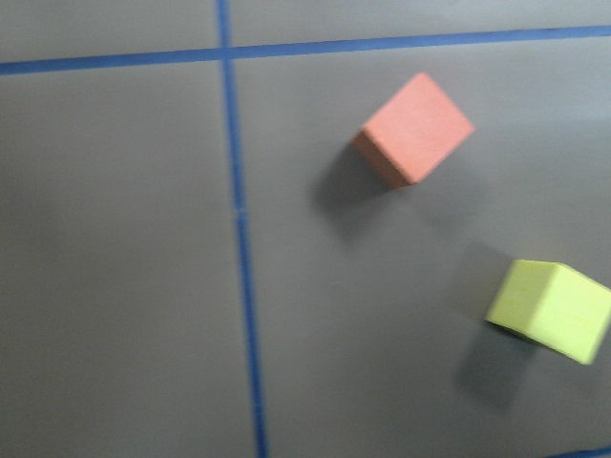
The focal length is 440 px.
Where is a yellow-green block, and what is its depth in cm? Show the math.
Position in the image: (548, 302)
Opposite edges: (538, 341), (571, 268)
Size in pixels = √((571 - 538)² + (341 - 268)²) = 80 px
Physical size ≈ 6.4 cm
Distance from the camera = focal length × physical size / size in pixels = 440 × 6.4 / 80 = 35.2 cm
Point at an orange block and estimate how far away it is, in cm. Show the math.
Position in the image: (418, 126)
Opposite edges: (374, 169), (449, 99)
Size in pixels = √((449 - 374)² + (169 - 99)²) = 103 px
Physical size ≈ 7.9 cm
Distance from the camera = focal length × physical size / size in pixels = 440 × 7.9 / 103 = 33.7 cm
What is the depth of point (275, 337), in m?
0.379
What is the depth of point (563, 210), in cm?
41.0
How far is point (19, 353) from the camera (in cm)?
35.4
